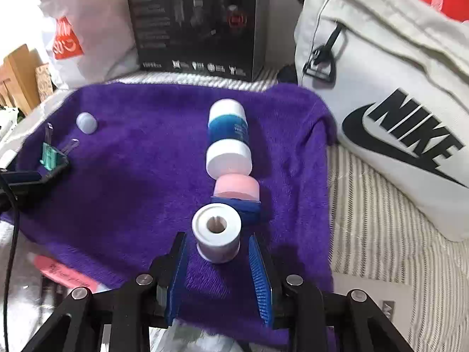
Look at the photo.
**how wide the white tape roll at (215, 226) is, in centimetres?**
~2.7 centimetres

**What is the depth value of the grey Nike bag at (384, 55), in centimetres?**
~12.4 centimetres

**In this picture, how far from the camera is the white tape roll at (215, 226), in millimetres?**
~133 millimetres

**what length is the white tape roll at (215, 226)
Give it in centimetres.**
~3.9 centimetres

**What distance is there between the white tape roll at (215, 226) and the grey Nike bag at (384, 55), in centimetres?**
~20.2 centimetres

